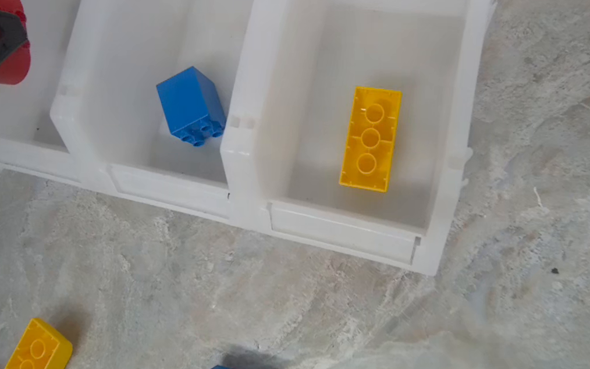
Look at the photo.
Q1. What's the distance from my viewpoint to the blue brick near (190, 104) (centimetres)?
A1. 28.7

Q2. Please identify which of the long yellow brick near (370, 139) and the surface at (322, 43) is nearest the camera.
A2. long yellow brick near (370, 139)

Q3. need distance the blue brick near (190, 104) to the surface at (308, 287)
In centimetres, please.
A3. 14.7

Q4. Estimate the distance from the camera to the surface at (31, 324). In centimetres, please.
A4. 31.9

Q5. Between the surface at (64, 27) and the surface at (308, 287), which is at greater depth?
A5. surface at (64, 27)

